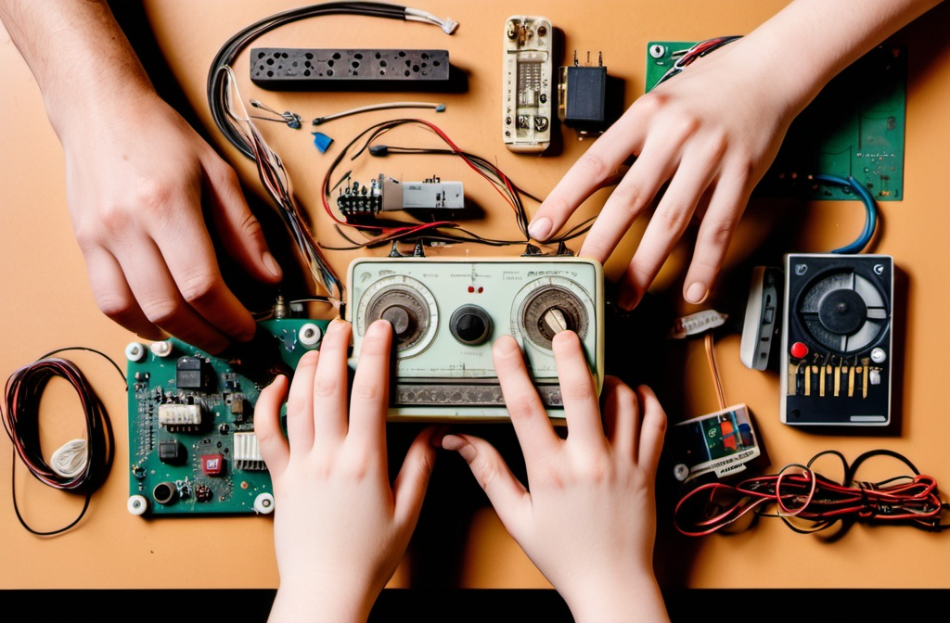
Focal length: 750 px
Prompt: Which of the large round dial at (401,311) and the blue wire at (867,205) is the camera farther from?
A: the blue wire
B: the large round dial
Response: A

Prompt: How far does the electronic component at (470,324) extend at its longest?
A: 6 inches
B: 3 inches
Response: A

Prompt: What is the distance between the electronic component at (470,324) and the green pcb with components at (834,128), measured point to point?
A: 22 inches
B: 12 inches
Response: B

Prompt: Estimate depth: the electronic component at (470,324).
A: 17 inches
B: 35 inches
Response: A

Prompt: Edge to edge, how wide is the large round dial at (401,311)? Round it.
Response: 2 inches

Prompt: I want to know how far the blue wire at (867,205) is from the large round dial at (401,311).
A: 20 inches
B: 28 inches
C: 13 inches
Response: C

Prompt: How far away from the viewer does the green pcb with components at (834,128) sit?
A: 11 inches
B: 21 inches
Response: B

